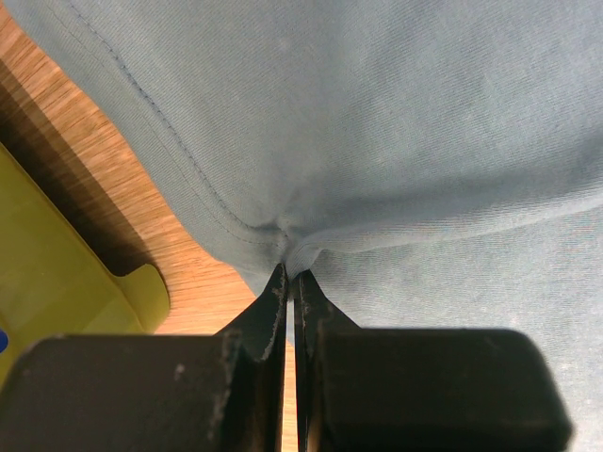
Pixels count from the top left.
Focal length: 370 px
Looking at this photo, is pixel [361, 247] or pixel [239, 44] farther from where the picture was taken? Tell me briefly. Pixel [361, 247] is further.
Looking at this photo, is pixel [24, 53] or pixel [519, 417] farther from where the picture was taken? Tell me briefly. Pixel [24, 53] is further.
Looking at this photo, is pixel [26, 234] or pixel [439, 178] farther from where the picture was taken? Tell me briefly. Pixel [26, 234] is further.
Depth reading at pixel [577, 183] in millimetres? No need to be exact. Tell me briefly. Roughly 96 mm.
